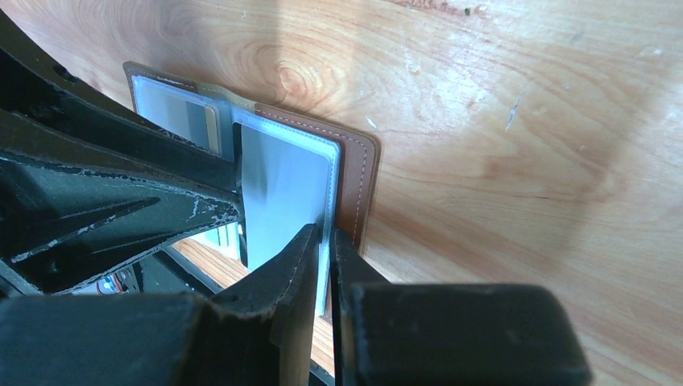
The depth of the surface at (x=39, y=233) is 125 mm.
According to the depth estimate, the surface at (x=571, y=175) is 91 mm from the camera.
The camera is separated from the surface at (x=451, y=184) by 113 mm.
